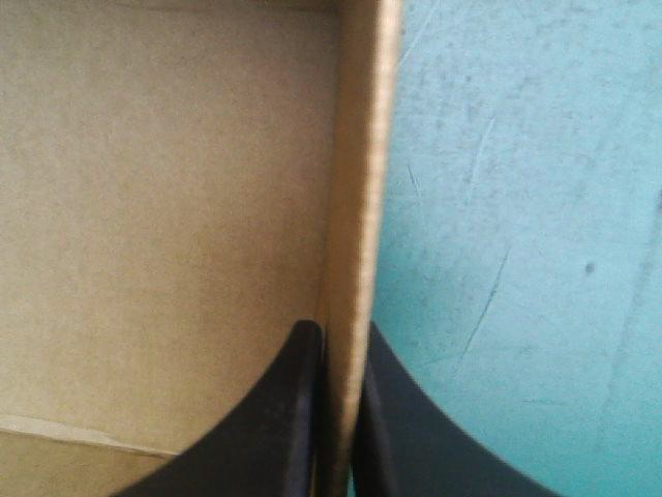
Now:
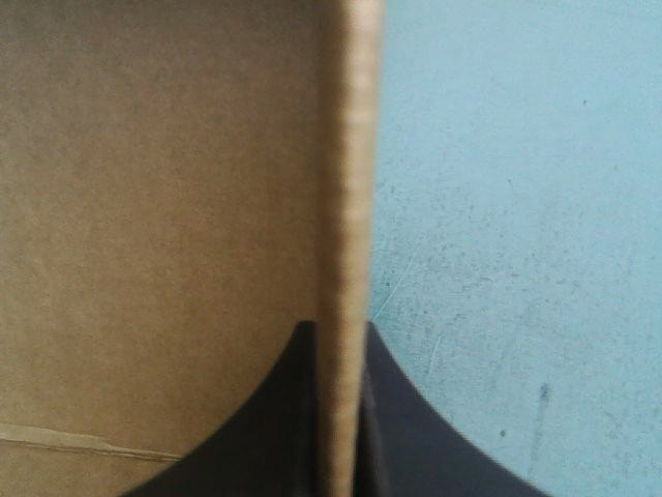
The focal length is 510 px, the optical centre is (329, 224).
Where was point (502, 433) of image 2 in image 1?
[588, 267]
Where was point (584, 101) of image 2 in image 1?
out of view
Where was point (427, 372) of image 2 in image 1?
[468, 178]
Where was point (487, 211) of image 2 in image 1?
out of view
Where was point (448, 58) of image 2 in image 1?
out of view
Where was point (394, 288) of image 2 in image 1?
[410, 32]
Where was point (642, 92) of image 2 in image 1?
out of view
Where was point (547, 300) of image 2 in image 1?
out of view
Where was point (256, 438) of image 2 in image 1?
on the gripper
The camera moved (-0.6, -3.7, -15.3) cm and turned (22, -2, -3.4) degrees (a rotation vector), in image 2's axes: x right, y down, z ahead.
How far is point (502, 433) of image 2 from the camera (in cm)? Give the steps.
In image 1: (588, 267)
Lens distortion: small
With the camera's turn undone = (588, 267) rotated by (-22, 2, 3.4) degrees = (635, 504)
Disparity in x = 635 - 502 = 133 px
Pixels from centre = 635 - 329 = 306 px
Depth = (focal length · move right - pixels from centre · move ahead) / disparity = (510 · (-0.6) - 306 · (-15.3)) / 133 = (-306 - (-4681.8)) / 133 = 4375.8 / 133 = 32.9 cm
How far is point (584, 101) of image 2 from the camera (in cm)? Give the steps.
In image 1: out of view, so can't triangulate
Depth ≈ 39.1 cm
